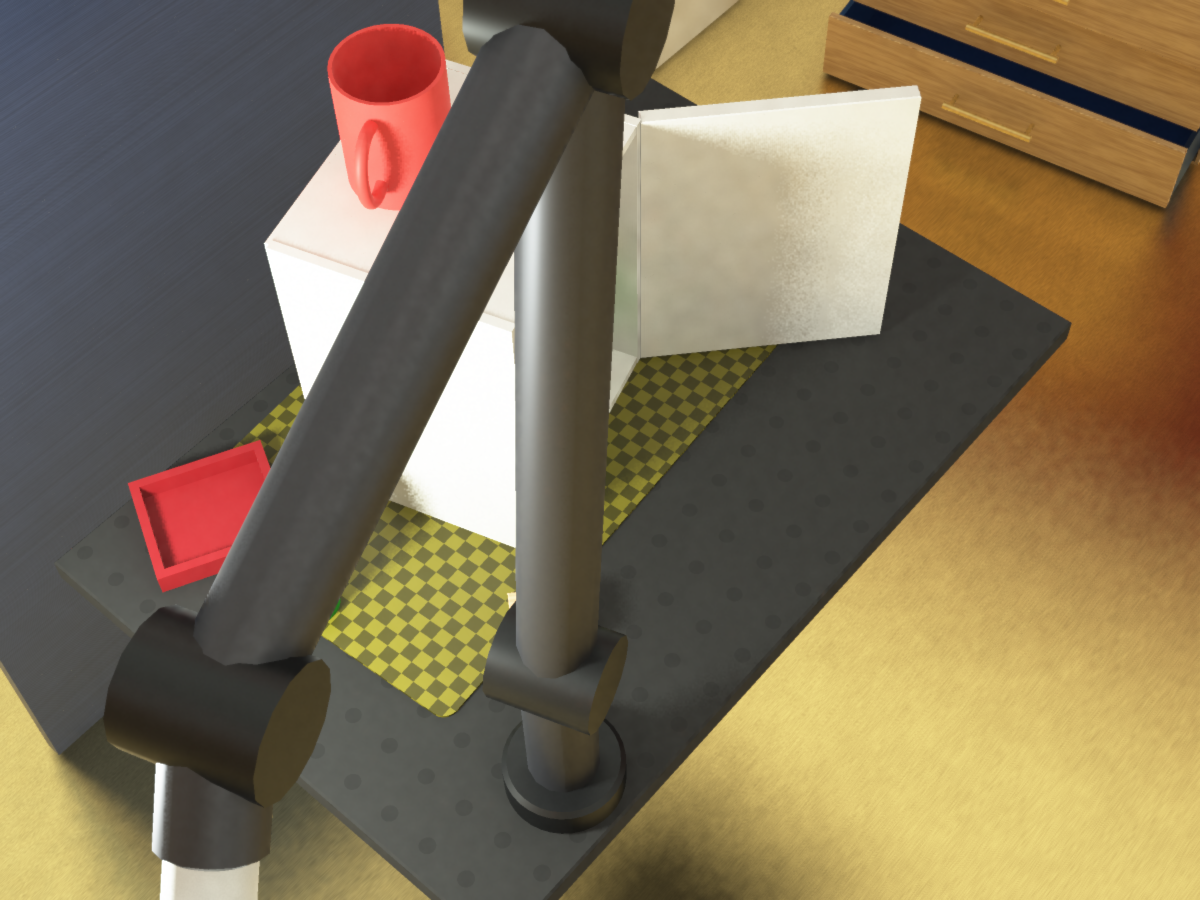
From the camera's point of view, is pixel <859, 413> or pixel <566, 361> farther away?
Pixel <859, 413>
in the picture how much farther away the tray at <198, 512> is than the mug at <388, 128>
Roughly 27 cm
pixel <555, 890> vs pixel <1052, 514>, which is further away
Pixel <1052, 514>
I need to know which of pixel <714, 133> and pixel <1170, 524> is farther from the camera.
Pixel <1170, 524>
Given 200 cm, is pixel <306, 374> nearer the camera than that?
Yes
